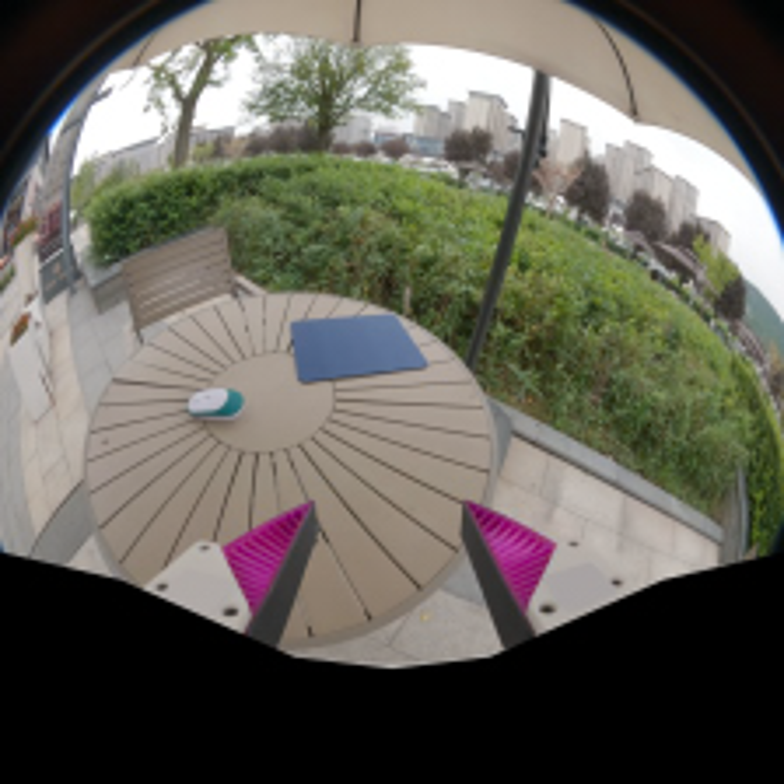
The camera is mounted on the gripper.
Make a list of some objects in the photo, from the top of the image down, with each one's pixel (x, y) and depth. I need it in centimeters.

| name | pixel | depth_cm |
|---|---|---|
| brown slatted chair | [162, 281] | 83.9 |
| blue mouse pad | [376, 344] | 62.7 |
| white and teal computer mouse | [211, 404] | 41.9 |

